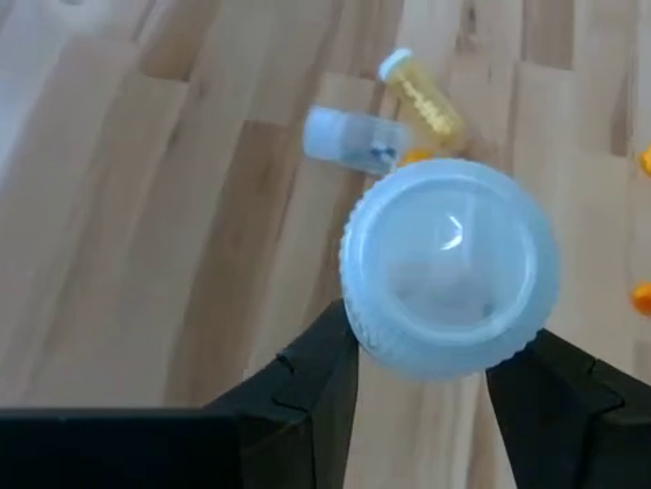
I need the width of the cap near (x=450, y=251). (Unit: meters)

Maybe 0.037 m.

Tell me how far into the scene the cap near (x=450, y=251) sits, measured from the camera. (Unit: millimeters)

It's 76 mm away.

